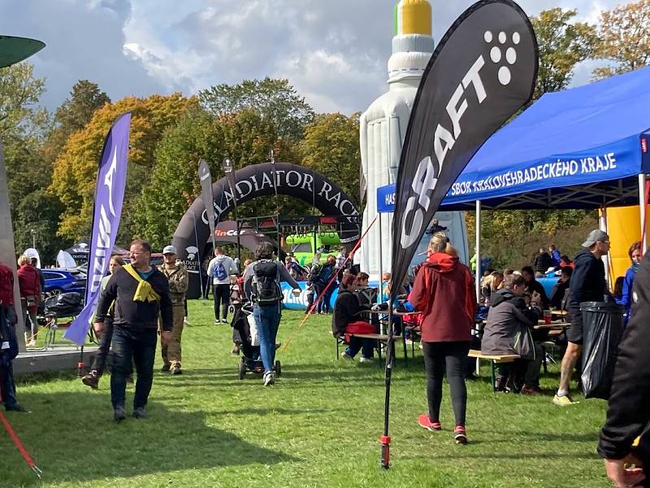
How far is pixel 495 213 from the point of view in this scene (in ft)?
127

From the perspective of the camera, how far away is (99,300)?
9.03 metres

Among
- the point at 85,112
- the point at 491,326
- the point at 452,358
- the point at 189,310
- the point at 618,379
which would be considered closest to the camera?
the point at 618,379

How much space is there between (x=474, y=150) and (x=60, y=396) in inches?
246

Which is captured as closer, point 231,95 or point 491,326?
point 491,326

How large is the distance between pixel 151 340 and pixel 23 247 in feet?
196

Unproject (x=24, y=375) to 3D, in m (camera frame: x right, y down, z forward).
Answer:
(-3.91, 1.71, 11.02)

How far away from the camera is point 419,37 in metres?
19.6

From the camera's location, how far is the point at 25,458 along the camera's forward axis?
6250 mm

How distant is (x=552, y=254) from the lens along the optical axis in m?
23.1

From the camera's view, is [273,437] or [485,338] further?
[485,338]

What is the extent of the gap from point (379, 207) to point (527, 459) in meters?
6.72

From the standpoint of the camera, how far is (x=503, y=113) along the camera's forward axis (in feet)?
18.2

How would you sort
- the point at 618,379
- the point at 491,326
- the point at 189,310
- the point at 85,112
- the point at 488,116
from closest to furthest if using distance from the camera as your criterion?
the point at 618,379
the point at 488,116
the point at 491,326
the point at 189,310
the point at 85,112

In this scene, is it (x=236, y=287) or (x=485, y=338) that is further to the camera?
(x=236, y=287)

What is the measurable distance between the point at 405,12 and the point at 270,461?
15069 mm

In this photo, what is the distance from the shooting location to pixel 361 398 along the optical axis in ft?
30.0

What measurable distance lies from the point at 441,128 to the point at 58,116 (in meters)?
76.1

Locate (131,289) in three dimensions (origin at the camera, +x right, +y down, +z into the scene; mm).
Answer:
(-1850, 430, 8078)

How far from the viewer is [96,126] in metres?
60.2

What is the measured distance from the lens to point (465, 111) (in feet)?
18.3

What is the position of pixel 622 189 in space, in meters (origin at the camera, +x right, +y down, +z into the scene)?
(4.20, -0.77, 11.94)

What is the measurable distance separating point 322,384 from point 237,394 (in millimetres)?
1166
